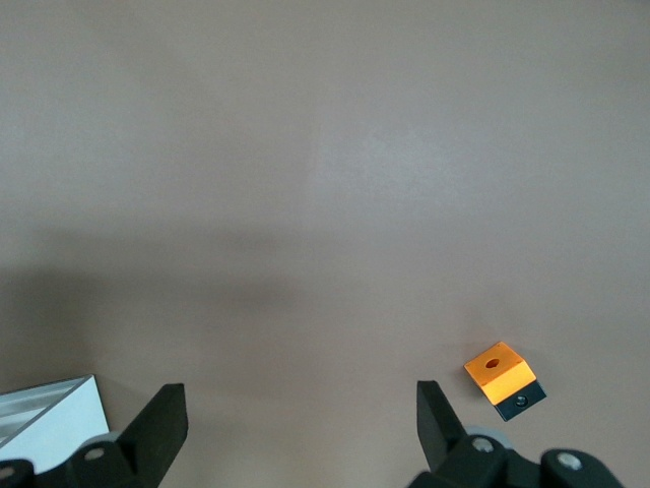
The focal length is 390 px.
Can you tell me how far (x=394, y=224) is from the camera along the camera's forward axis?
0.586 m

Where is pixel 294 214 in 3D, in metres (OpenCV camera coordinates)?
(-0.050, -0.047, 0.585)

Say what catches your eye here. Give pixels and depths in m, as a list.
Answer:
- bare table [301,391]: 0.623 m

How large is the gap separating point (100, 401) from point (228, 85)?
527 mm

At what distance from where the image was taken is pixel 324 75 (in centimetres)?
55.7

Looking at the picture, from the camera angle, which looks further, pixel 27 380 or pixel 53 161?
pixel 27 380

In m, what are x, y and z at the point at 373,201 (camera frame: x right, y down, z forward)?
(0.068, -0.065, 0.582)

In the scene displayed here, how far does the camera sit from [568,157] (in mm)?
571

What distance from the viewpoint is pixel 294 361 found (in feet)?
2.022

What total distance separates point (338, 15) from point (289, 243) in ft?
1.080

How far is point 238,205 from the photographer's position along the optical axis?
1.916 ft

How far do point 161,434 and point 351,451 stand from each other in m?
0.586

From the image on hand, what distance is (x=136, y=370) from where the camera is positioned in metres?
0.618

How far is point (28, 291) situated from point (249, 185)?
15.03 inches

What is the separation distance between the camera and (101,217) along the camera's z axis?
587 millimetres

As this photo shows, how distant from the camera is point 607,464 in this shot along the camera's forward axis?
63.6 centimetres

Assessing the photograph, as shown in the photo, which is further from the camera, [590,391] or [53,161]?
[590,391]
